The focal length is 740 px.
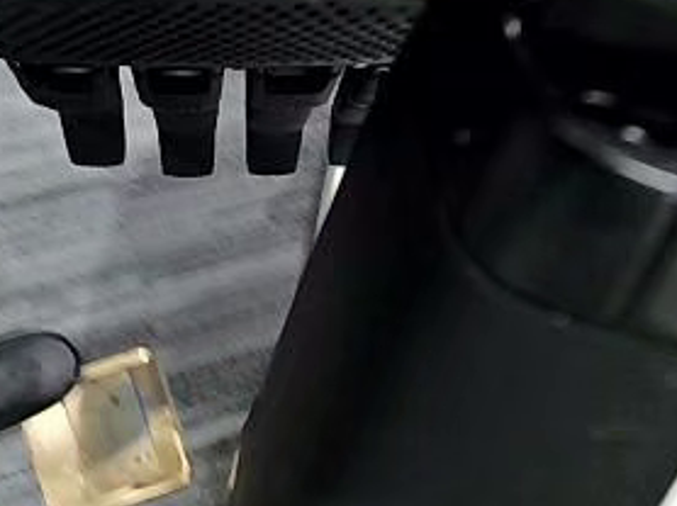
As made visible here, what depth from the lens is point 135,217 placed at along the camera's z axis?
0.59 metres

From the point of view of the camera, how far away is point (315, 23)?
7.5 cm

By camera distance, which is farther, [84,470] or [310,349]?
[84,470]

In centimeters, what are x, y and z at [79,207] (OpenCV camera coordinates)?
(-21.2, -3.7, 58.2)

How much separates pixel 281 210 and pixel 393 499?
57.5 cm

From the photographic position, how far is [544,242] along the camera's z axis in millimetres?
51

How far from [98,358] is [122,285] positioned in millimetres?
62

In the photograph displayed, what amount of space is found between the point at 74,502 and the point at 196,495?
0.10 meters

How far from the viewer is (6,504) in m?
0.55

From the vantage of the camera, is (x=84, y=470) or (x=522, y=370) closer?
(x=522, y=370)

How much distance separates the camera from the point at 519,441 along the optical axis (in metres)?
0.06

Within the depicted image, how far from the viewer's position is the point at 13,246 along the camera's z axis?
22.19 inches

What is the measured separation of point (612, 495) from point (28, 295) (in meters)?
0.57

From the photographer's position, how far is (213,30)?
0.08 metres

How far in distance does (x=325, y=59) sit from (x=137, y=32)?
0.85 inches

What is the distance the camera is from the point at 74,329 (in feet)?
1.88

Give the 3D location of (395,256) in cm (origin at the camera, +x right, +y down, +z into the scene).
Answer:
(0.4, 0.0, 5.7)

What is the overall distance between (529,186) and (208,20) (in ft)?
0.13

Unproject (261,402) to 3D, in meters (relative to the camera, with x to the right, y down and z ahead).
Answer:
(-0.008, 0.016, 0.078)

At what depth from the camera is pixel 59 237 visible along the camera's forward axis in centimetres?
57.5

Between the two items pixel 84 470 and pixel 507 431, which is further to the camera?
pixel 84 470
